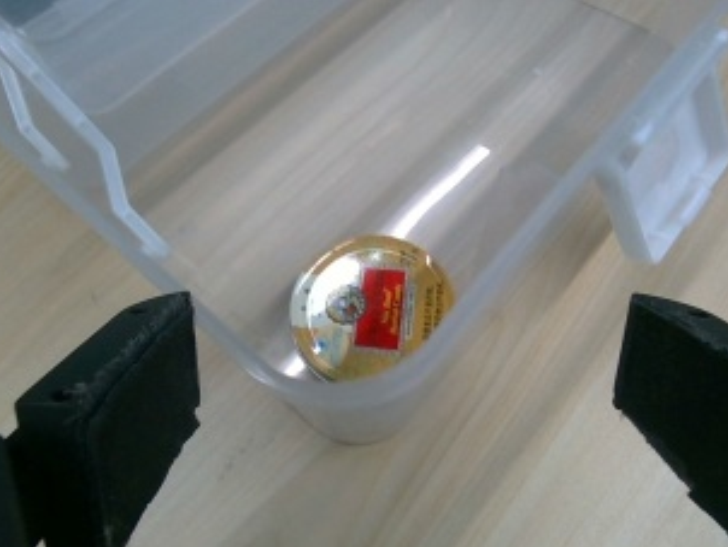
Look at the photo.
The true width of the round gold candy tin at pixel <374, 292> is 7cm.
